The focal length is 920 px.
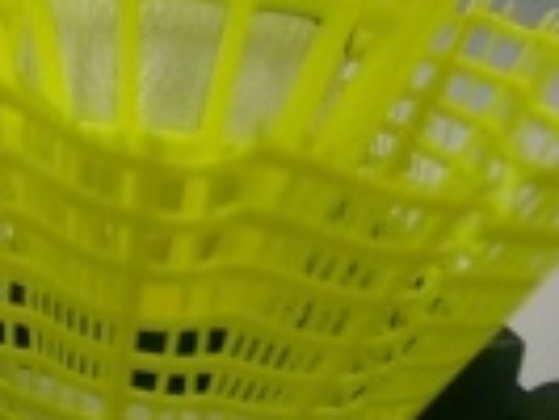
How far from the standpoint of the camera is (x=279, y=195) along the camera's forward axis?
54mm

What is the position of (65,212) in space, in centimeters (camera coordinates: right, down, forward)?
(-1.3, 0.0, 5.3)

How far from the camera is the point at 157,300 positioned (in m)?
0.06

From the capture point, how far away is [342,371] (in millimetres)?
64

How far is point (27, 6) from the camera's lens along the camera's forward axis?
9.8 centimetres

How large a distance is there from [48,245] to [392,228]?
2.1 centimetres

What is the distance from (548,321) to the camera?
207 millimetres

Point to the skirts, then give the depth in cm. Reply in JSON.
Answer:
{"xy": [182, 220], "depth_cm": 5.2}

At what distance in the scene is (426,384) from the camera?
69 millimetres

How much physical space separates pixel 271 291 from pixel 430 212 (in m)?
0.01

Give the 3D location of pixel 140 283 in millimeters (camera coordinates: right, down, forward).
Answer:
(-8, 4, 55)

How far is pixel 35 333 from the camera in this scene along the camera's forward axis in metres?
0.06

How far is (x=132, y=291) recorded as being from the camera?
0.06m
